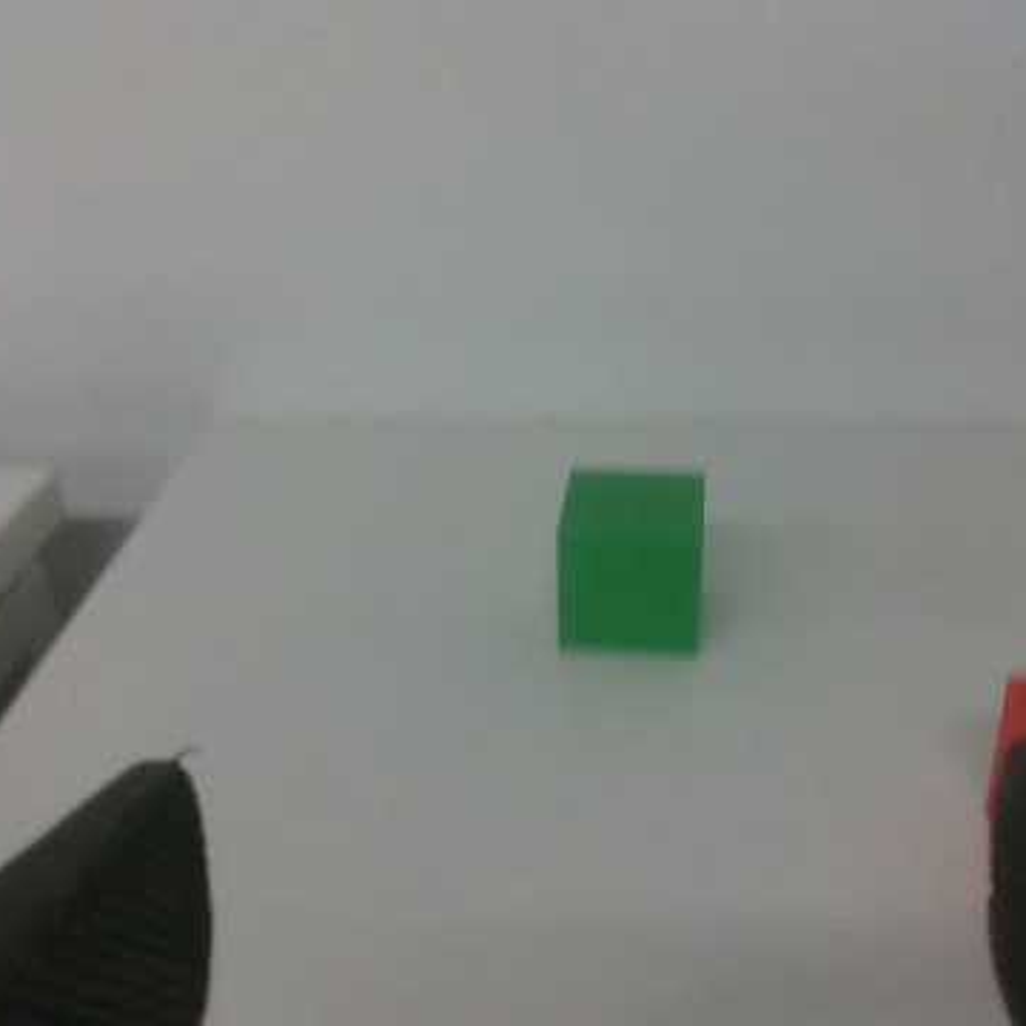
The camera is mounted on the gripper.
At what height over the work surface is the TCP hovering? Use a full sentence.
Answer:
To bring its tips level with the work surface, the hand must descend 18.4cm.
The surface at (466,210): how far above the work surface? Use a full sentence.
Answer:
The surface at (466,210) is 10.9cm above the work surface.
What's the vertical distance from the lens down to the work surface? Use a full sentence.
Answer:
The camera is 26.7cm above the work surface.
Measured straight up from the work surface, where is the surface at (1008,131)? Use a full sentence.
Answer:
The surface at (1008,131) is 14.5cm above the work surface.
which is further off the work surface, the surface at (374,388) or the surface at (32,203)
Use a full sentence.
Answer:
The one that's higher is the surface at (32,203).
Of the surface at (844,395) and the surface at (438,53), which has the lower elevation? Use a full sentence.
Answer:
The one that's lower is the surface at (844,395).
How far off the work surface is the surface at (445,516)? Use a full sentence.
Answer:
The surface at (445,516) is 0.0cm above the work surface.
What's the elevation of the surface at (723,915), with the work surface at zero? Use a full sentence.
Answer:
The surface at (723,915) is 0.0cm above the work surface.
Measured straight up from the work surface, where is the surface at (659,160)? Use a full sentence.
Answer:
Measured up from the work surface, the surface at (659,160) is at 13.3cm.
